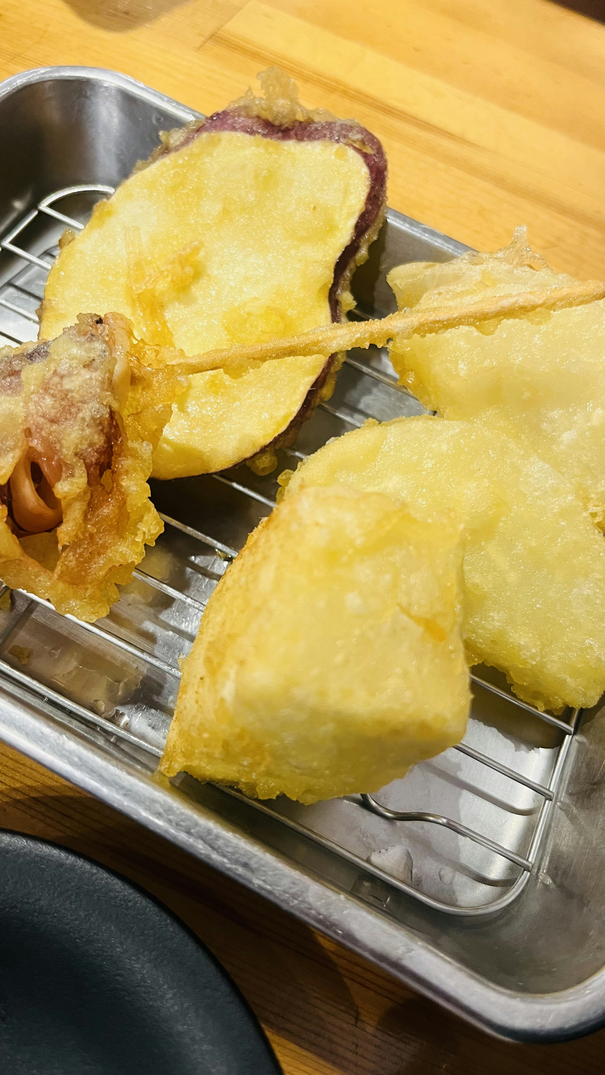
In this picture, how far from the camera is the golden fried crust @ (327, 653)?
5.9 inches
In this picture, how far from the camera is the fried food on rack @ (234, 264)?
8.2 inches
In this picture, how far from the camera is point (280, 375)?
7.9 inches
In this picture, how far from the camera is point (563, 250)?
10.5 inches
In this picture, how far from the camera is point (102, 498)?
7.1 inches
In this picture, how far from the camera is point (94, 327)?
7.1 inches
